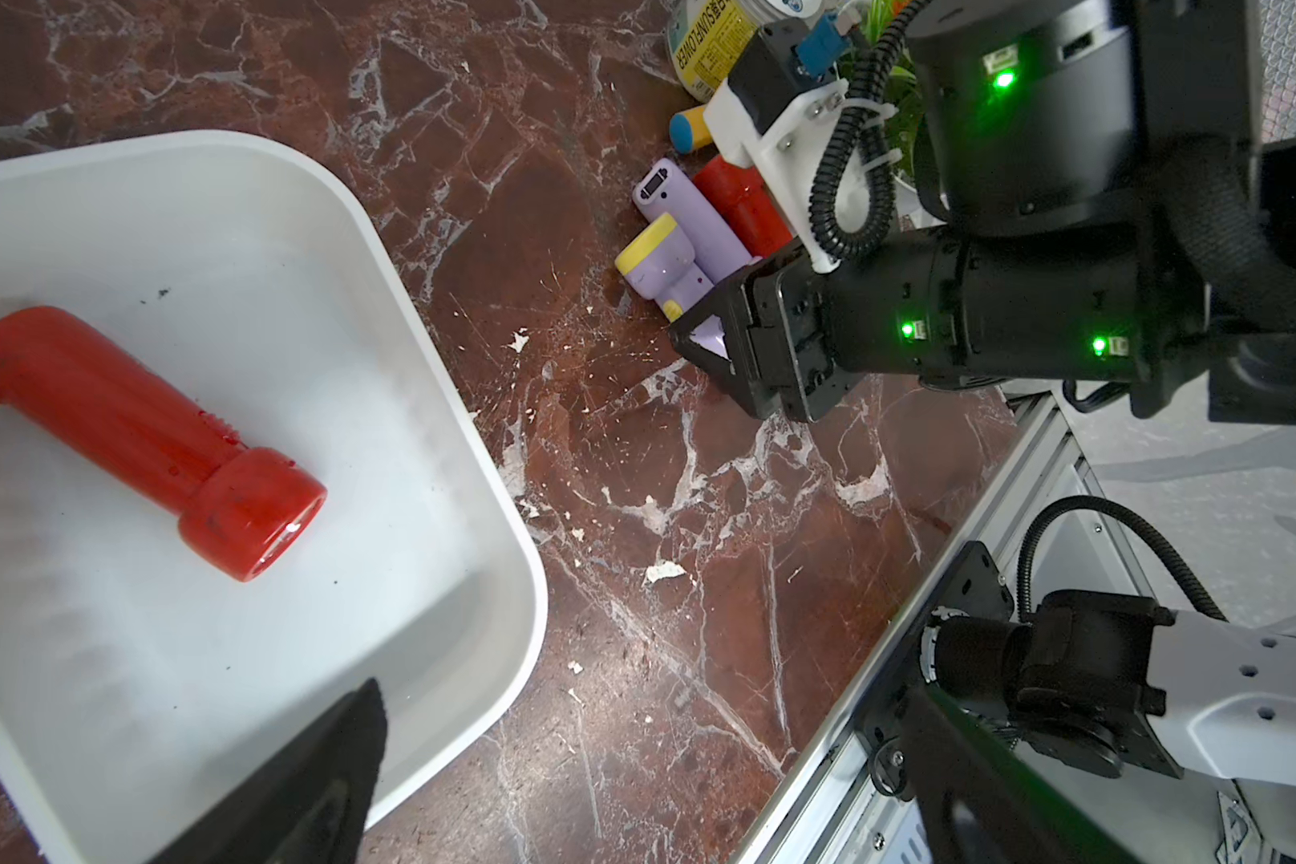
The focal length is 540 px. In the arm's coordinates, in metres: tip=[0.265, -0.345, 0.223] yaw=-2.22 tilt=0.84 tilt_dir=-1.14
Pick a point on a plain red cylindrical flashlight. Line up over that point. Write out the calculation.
Plain red cylindrical flashlight: pixel (44, 364)
Spot straight below the gripper: (450, 614)
Offset right in the picture: about -0.155 m
Offset up in the picture: about 0.090 m
Picture right, in the arm's axes = (cos(yaw), sin(yaw)) = (cos(-2.22), sin(-2.22)) = (-0.605, -0.797)
Picture up, in the arm's axes = (-sin(yaw), cos(yaw)) = (0.797, -0.605)
Move = offset right * picture right + offset up * picture up = -0.155 * (-0.605, -0.797) + 0.090 * (0.797, -0.605) = (0.166, 0.069) m
New position = tip + move = (0.265, -0.345) + (0.166, 0.069) = (0.431, -0.276) m
Distance to move = sqrt(0.166^2 + 0.069^2) = 0.180 m
Lined up to begin with (within 0.02 m)? 0.180 >= 0.02, so no
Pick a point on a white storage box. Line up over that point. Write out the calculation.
White storage box: pixel (129, 675)
Spot straight below the gripper: (450, 614)
Offset right in the picture: about -0.122 m
Offset up in the picture: about -0.017 m
Picture right, in the arm's axes = (cos(yaw), sin(yaw)) = (cos(-2.22), sin(-2.22)) = (-0.605, -0.797)
Picture up, in the arm's axes = (-sin(yaw), cos(yaw)) = (0.797, -0.605)
Move = offset right * picture right + offset up * picture up = -0.122 * (-0.605, -0.797) + (-0.017) * (0.797, -0.605) = (0.060, 0.108) m
New position = tip + move = (0.265, -0.345) + (0.060, 0.108) = (0.325, -0.237) m
Distance to move = sqrt(0.060^2 + 0.108^2) = 0.124 m
Lined up to begin with (within 0.02 m)? 0.124 >= 0.02, so no
